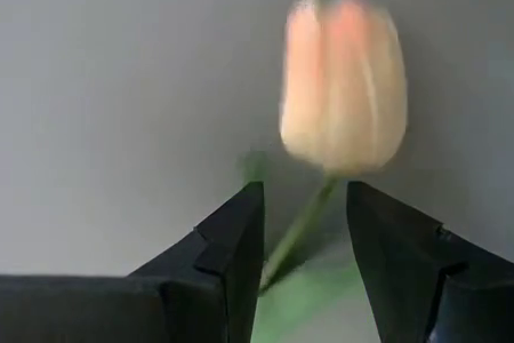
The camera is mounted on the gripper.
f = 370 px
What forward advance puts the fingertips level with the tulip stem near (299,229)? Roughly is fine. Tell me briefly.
Roughly 1 centimetre ahead of the tips.
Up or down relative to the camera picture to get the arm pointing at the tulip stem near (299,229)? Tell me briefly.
Down, in the image.
